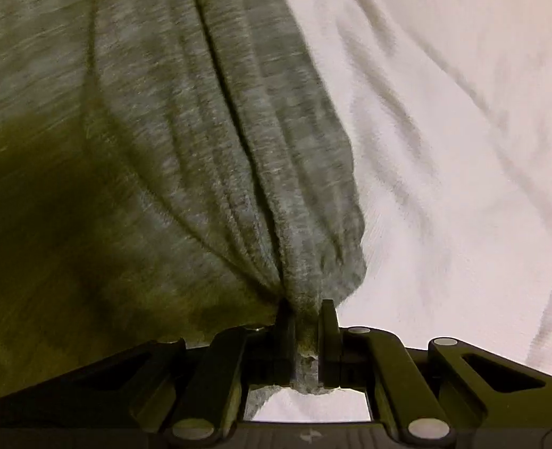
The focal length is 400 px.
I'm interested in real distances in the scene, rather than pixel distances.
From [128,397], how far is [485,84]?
30.1 cm

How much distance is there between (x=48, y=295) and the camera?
113 mm

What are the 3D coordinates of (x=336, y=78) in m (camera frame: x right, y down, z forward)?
(0.032, -0.080, 0.200)

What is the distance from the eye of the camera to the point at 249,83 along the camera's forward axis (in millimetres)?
131

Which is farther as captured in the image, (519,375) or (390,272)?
(390,272)

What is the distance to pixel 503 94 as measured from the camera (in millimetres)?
260

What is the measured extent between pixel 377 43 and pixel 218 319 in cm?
18.9

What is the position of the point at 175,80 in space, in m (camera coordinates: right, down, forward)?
(-0.035, -0.049, 0.125)

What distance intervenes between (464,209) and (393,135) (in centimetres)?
7.1

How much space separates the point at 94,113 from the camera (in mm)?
119

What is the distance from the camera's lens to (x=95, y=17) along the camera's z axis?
0.120 m

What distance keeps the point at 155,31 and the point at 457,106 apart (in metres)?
0.206

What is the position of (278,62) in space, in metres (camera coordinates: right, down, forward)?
(0.000, -0.063, 0.142)

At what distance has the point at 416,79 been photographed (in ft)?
0.749

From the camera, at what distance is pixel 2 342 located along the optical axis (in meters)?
0.103

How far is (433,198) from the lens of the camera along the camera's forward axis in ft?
0.741

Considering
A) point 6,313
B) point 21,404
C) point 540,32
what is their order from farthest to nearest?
point 540,32 → point 6,313 → point 21,404

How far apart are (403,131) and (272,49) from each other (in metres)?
0.113

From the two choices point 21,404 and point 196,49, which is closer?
point 21,404

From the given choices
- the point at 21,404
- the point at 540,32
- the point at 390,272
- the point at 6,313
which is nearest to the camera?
the point at 21,404

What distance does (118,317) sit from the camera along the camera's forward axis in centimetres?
12.1

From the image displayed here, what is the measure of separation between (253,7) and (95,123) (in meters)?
0.075

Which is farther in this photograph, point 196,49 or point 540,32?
point 540,32
